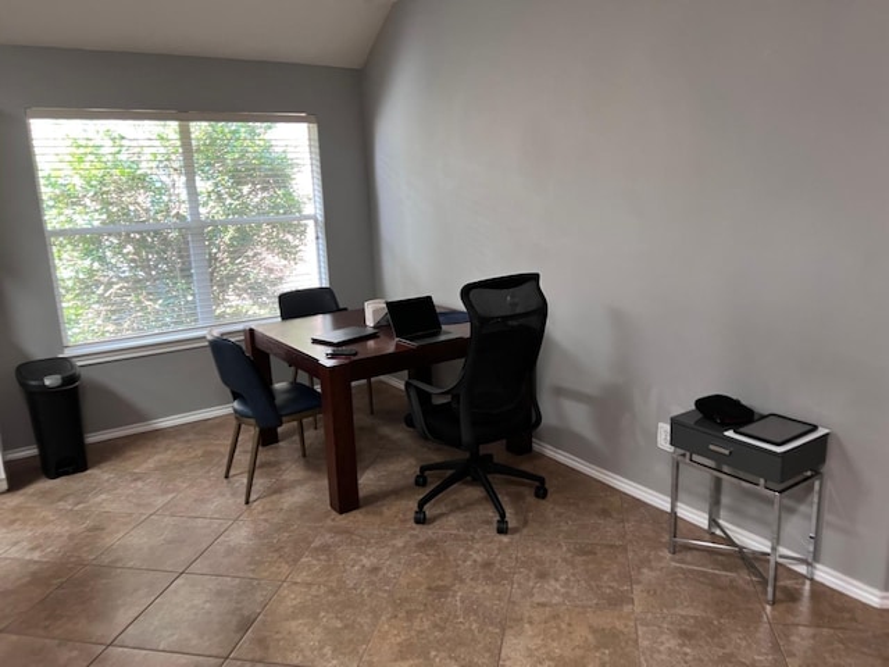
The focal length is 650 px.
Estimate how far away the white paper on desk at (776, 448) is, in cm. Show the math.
Edge pixels: (724, 435), (830, 431)
Physical size ~ 36.0 cm
Size in the image = sqrt((830 - 724)**2 + (435 - 431)**2) = 106 px
Depth = focal length * physical size / size in the image = 650 * 36.0 / 106 = 220.8 cm
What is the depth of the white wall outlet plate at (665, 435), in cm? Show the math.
Edge pixels: (661, 422), (665, 451)
Physical size ~ 13.1 cm
Size in the image = sqrt((665 - 661)**2 + (451 - 422)**2) = 29 px
Depth = focal length * physical size / size in the image = 650 * 13.1 / 29 = 293.6 cm
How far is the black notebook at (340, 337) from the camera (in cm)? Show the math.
Edge pixels: (312, 343), (377, 330)
Physical size ~ 33.5 cm
Size in the image = sqrt((377 - 312)**2 + (343 - 330)**2) = 66 px
Depth = focal length * physical size / size in the image = 650 * 33.5 / 66 = 329.9 cm
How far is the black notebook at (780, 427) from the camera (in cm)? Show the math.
Edge pixels: (733, 431), (817, 426)
Physical size ~ 29.4 cm
Size in the image = sqrt((817 - 733)**2 + (431 - 426)**2) = 84 px
Depth = focal length * physical size / size in the image = 650 * 29.4 / 84 = 227.5 cm
